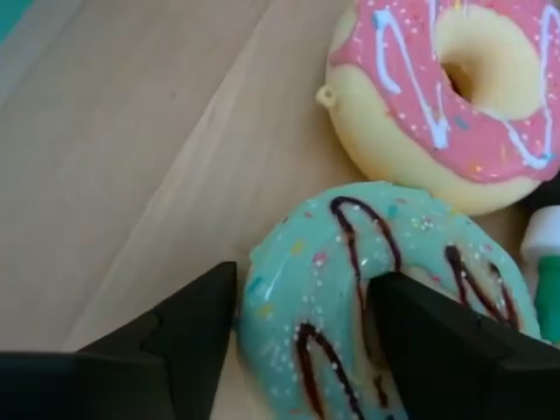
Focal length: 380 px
Of the pair point x=226, y=97 and point x=293, y=379, the one farther out is point x=226, y=97.
In camera coordinates, point x=36, y=214 has a depth of 0.094 m.
Point x=488, y=284 is at a depth of 0.090 m.
distance from point x=343, y=216 to point x=36, y=214 is roughly 0.077 m
